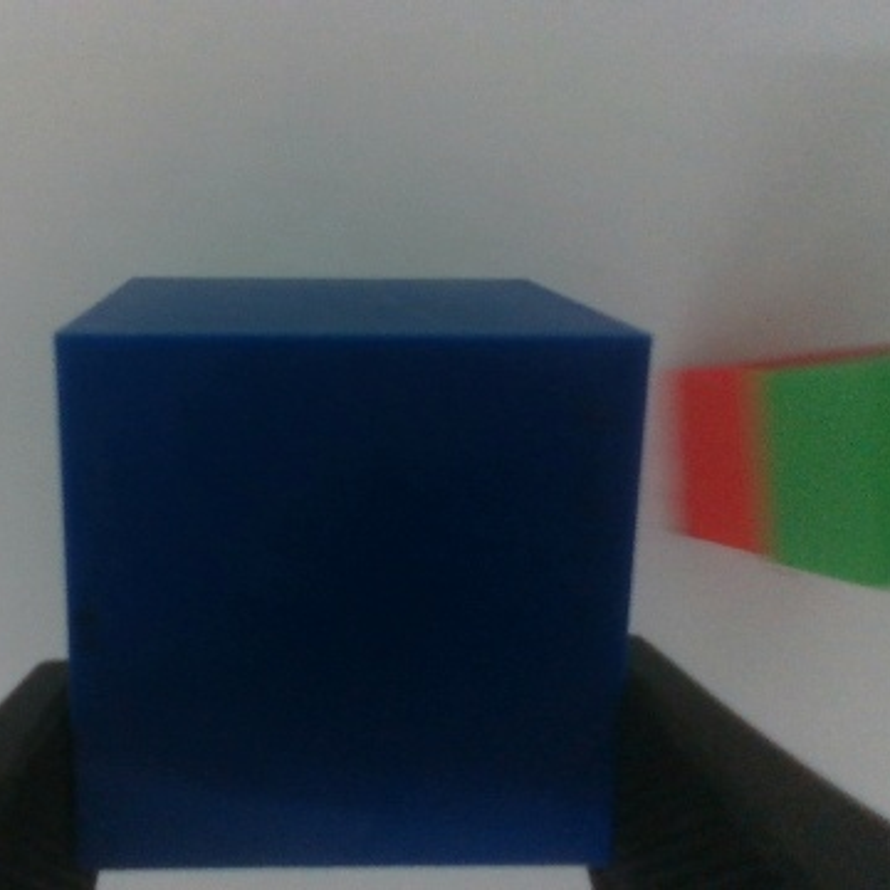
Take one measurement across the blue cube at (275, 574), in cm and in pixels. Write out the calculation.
Real span ≈ 5.5 cm
Edge pixels: (65, 574), (631, 574)
Span in pixels = 631 - 65 = 566 px
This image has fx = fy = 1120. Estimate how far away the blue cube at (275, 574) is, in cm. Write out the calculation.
Depth = focal length × real span / span in pixels = 1120 × 5.5 / 566 = 10.9 cm
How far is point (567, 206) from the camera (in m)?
0.320
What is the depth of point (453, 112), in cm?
31.7
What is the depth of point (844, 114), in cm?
32.6
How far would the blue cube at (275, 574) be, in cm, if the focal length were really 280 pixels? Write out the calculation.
Depth = focal length × real span / span in pixels = 280 × 5.5 / 566 = 2.7 cm
